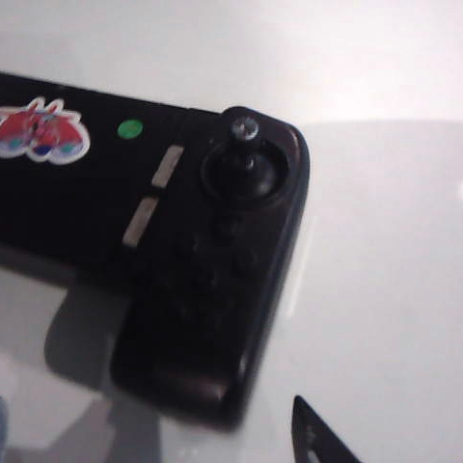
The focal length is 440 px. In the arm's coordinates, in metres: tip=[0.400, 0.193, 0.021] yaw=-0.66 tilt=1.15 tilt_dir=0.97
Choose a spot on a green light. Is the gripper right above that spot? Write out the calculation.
Green light: pixel (130, 127)
Going straight down, the gripper lands at: (185, 442)
Offset right in the picture ≈ -0.020 m
Offset up in the picture ≈ 0.109 m
Picture right, in the arm's axes = (cos(yaw), sin(yaw)) = (cos(-0.66), sin(-0.66)) = (0.790, -0.613)
Picture up, in the arm's axes = (-sin(yaw), cos(yaw)) = (0.613, 0.790)
Move = offset right × picture right + offset up × picture up = -0.020 × (0.790, -0.613) + 0.109 × (0.613, 0.790) = (0.051, 0.098) m
Target = tip + move = (0.400, 0.193) + (0.051, 0.098) = (0.451, 0.291) m
Distance to move = √(0.051² + 0.098²) = 0.110 m
Lined up (within 0.02 m)? 0.110 ≥ 0.02, so no
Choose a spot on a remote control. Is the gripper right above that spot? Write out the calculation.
Remote control: pixel (174, 204)
Going straight down, the gripper lands at: (185, 442)
Offset right in the picture ≈ 0.000 m
Offset up in the picture ≈ 0.065 m
Picture right, in the arm's axes = (cos(yaw), sin(yaw)) = (cos(-0.66), sin(-0.66)) = (0.790, -0.613)
Picture up, in the arm's axes = (-sin(yaw), cos(yaw)) = (0.613, 0.790)
Move = offset right × picture right + offset up × picture up = 0.000 × (0.790, -0.613) + 0.065 × (0.613, 0.790) = (0.040, 0.051) m
Target = tip + move = (0.400, 0.193) + (0.040, 0.051) = (0.440, 0.244) m
Distance to move = √(0.040² + 0.051²) = 0.065 m
Lined up (within 0.02 m)? 0.065 ≥ 0.02, so no
